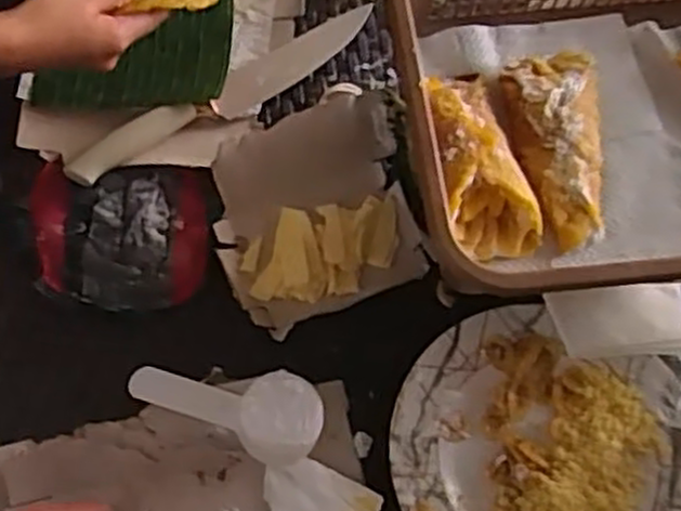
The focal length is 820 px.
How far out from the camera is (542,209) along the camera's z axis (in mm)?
594

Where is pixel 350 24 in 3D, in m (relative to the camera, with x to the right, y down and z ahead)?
(0.006, -0.200, 0.741)

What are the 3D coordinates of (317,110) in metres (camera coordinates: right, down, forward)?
(-0.019, -0.114, 0.667)

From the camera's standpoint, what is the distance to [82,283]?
0.619 metres

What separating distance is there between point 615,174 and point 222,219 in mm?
291

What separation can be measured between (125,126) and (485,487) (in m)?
0.393

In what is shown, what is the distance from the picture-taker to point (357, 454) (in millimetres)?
604

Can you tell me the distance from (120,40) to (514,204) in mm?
299

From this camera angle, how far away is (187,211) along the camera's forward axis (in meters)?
0.651

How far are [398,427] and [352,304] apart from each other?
0.103 metres

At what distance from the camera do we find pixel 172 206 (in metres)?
0.653

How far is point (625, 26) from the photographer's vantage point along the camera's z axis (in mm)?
665

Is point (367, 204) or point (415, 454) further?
point (367, 204)

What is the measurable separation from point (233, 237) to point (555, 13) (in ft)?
0.974

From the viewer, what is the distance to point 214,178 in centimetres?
65.1

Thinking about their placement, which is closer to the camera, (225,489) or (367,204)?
(225,489)

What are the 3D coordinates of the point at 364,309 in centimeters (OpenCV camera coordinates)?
(1.8, 4.2, 64.5)

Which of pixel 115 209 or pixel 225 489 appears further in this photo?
pixel 115 209

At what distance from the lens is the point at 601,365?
0.644 meters

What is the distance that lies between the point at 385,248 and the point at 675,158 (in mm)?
214

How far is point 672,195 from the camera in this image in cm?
62.0
